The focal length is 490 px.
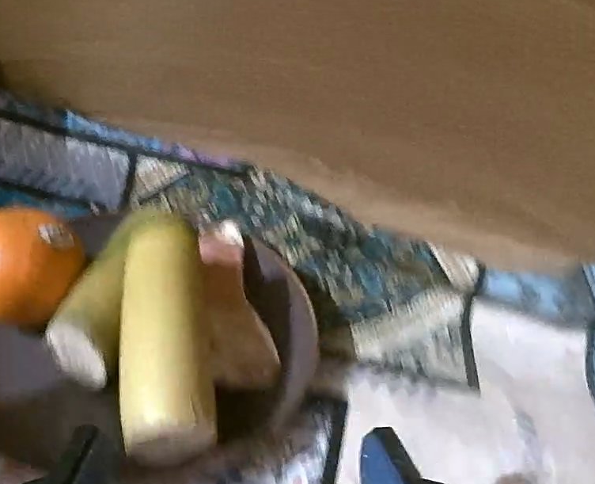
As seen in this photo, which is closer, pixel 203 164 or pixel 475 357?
pixel 475 357

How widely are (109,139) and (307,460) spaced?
0.243 m

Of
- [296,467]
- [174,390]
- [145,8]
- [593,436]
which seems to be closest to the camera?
[174,390]

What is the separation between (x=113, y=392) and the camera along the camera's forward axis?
0.675ft

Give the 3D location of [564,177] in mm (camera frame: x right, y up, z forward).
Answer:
(168, 45, 274)

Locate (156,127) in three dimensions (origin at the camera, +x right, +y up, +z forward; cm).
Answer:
(-9.4, 8.0, 32.1)

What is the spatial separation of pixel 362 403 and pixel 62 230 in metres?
0.173

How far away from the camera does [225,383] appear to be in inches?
8.40

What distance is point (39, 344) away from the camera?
0.727ft

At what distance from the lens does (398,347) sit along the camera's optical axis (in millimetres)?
276

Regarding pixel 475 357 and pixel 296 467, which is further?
pixel 475 357

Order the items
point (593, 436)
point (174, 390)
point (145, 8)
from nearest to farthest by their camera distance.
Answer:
point (174, 390) < point (593, 436) < point (145, 8)

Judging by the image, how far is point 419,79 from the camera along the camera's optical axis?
270 mm

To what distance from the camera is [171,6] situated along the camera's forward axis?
274 mm

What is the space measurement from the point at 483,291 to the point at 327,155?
128 mm

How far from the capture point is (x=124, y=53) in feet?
0.976

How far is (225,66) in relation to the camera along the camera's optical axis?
291mm

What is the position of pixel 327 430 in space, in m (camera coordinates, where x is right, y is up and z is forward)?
(0.015, -0.086, 0.214)

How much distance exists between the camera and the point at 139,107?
318mm

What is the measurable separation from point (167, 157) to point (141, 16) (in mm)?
98

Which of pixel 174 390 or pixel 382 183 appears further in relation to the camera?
pixel 382 183

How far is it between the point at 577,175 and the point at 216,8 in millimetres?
241

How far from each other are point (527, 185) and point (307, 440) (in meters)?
0.205
